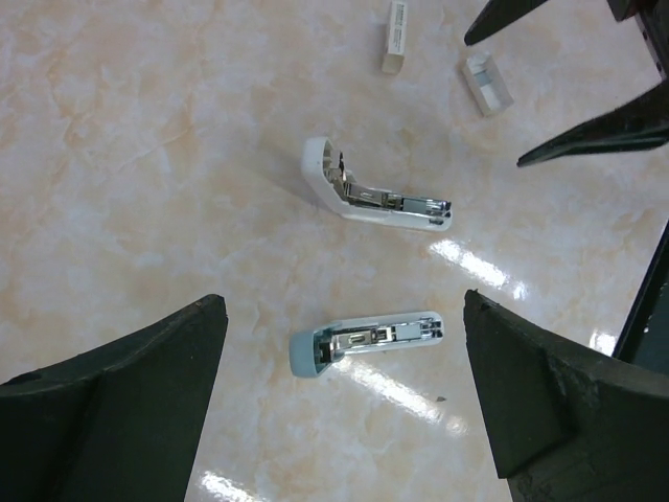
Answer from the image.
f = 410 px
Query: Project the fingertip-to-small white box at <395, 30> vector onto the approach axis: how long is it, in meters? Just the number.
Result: 0.312
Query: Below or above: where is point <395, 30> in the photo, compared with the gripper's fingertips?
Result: above
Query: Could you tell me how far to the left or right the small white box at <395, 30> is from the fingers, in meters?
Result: right by 0.047
